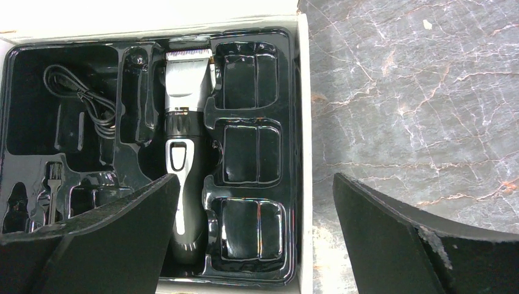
forward gap from the jaw tips along the gripper's pointing direction to the hair clipper at 183,153: 5 centimeters
the tiny brush at 53,180 depth (from camera): 22 centimeters
the hair clipper at 183,153 L-R distance from jaws: left 6 centimeters
the tiny brush at 53,180 left/right from fingers: left 17 centimeters
